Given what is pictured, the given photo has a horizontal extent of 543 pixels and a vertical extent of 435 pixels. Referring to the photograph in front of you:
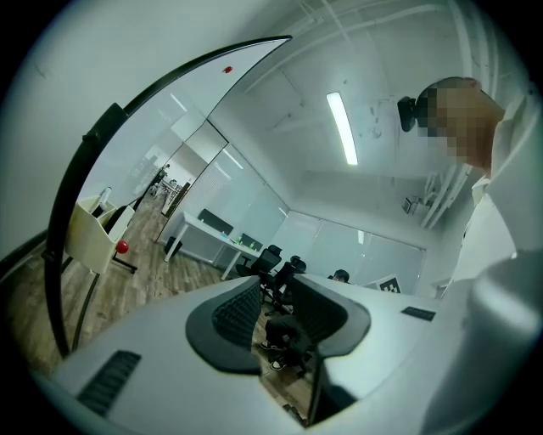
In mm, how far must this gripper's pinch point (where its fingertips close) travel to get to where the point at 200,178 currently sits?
2534

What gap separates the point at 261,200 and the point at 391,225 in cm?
298.0

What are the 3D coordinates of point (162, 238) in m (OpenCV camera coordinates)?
(-1.973, 0.424, 1.850)

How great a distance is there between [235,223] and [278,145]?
7.340ft

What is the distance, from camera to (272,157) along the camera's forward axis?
3.040 m

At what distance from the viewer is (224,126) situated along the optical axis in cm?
213.7

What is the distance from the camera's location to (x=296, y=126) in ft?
7.995

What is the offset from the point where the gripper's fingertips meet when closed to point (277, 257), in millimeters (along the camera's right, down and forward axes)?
(70, 813, 2371)

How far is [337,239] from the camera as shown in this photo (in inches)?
105.64

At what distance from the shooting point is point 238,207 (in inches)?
108.41

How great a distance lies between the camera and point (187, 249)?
215.9cm

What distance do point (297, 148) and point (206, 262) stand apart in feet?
11.614

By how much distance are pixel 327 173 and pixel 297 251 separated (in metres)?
2.382

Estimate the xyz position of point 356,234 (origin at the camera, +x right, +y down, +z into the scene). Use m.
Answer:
(1.815, 0.442, 2.478)

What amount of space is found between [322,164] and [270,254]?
2.688 meters

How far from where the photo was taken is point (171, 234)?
1.951m

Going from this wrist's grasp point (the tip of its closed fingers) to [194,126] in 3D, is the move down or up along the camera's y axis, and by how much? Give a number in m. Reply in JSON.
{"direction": "up", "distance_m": 0.719}

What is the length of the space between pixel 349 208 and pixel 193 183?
11.064 ft

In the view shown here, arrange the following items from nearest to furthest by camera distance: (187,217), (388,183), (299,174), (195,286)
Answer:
(195,286) < (187,217) < (388,183) < (299,174)

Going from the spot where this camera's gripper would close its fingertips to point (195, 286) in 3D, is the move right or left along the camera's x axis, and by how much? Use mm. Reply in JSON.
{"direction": "left", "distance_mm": 1111}

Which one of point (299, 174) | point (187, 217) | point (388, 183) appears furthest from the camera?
point (299, 174)

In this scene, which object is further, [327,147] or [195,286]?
[327,147]

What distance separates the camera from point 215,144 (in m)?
2.189

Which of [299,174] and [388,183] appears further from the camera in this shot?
[299,174]

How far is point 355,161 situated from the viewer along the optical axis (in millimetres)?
1728

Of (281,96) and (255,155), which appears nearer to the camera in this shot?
(281,96)

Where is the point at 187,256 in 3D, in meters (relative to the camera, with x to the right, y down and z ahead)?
(-1.667, 0.807, 2.149)
